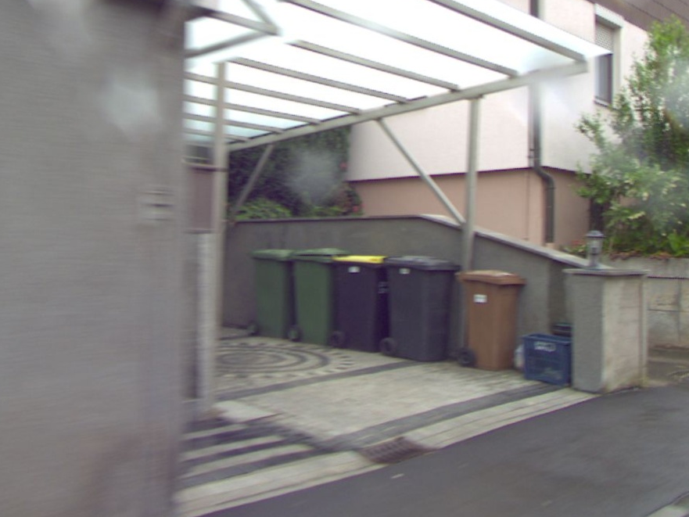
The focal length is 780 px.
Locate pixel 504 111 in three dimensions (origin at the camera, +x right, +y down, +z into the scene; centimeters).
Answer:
(220, -199, 1124)

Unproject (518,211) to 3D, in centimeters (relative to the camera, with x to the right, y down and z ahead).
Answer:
(237, -63, 1121)

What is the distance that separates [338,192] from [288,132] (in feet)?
8.28

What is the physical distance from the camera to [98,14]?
3.19 m

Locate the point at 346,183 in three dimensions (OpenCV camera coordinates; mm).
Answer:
(11, -1158, 12534)

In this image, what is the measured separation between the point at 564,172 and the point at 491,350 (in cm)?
438

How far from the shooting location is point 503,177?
448 inches

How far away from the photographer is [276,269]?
31.6 feet

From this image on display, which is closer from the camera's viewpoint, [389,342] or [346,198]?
[389,342]

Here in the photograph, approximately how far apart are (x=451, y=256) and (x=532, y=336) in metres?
1.16

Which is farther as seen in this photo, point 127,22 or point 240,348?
point 240,348

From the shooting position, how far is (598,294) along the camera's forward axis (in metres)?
6.94

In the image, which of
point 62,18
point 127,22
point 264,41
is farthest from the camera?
point 264,41

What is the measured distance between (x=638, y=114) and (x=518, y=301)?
4794 millimetres

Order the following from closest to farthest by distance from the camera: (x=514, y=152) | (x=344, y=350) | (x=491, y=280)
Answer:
(x=491, y=280) → (x=344, y=350) → (x=514, y=152)

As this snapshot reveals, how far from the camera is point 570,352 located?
23.4ft

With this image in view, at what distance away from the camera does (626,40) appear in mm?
12664

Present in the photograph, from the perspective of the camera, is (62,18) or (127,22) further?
(127,22)

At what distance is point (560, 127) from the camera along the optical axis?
11093mm

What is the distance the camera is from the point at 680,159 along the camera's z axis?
10739 mm

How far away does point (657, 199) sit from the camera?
1088cm

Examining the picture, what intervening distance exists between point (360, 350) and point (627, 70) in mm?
6955

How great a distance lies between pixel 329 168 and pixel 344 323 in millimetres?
3947
